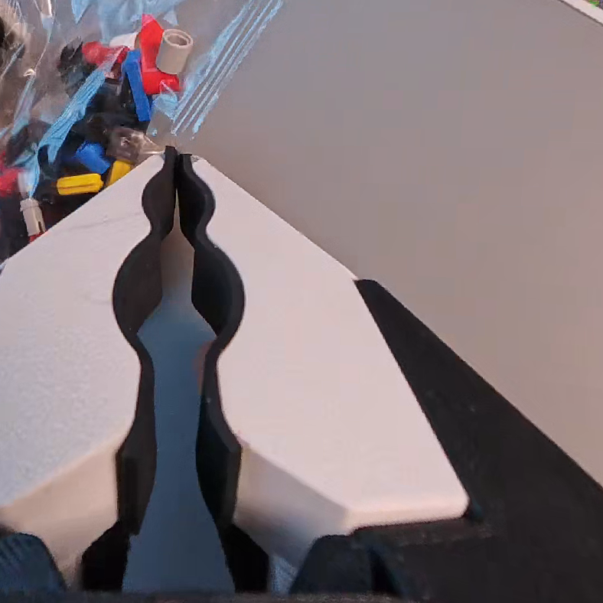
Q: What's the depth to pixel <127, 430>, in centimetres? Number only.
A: 7.2
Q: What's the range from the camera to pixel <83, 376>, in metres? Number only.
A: 0.076
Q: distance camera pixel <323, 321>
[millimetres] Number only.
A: 90
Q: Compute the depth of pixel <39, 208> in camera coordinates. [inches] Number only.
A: 6.0
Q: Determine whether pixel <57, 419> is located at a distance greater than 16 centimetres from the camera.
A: Nope
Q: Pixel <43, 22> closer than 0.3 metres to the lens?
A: Yep
